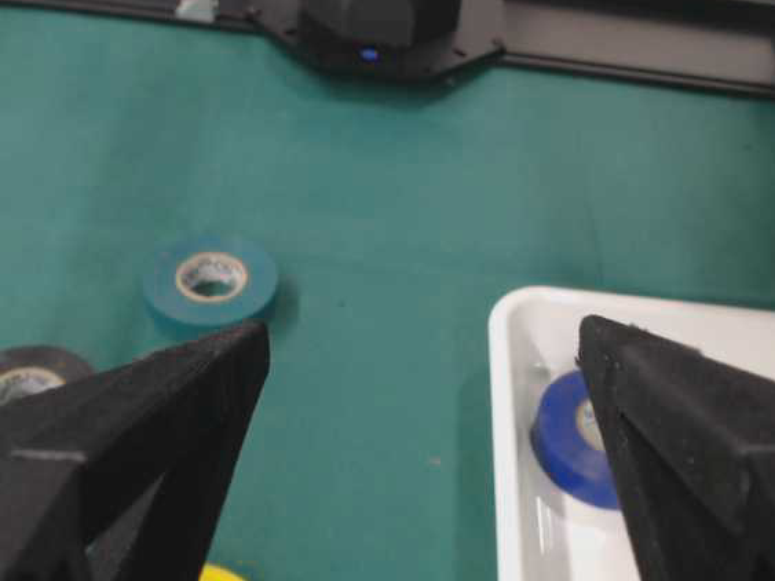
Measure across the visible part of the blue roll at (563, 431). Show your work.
Real span ≈ 6.1 cm
Opposite edges: (549, 384), (584, 503)
Apparent span = √((584 − 549)² + (503 − 384)²) = 124 px
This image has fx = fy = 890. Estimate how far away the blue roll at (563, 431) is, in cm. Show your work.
Distance = focal length × real span / apparent span = 890 × 6.1 / 124 = 43.8 cm
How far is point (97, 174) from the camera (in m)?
0.54
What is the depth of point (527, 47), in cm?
70.5
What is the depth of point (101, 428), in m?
0.10
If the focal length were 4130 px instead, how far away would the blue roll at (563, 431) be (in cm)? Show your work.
Distance = focal length × real span / apparent span = 4130 × 6.1 / 124 = 203.2 cm
